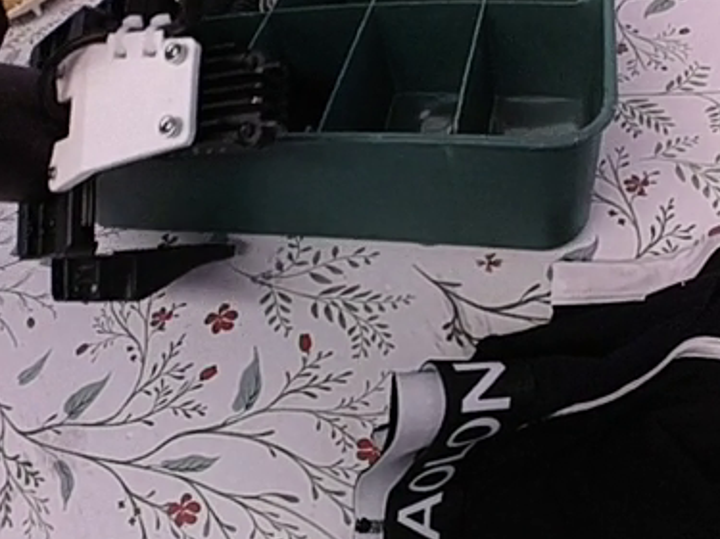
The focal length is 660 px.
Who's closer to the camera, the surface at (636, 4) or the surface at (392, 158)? The surface at (392, 158).
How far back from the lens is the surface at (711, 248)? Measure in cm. 27 centimetres.
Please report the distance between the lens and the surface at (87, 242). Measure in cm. 24 centimetres.
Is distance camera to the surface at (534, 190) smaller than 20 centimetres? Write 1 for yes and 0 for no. 0
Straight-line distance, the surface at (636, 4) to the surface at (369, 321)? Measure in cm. 28 centimetres.
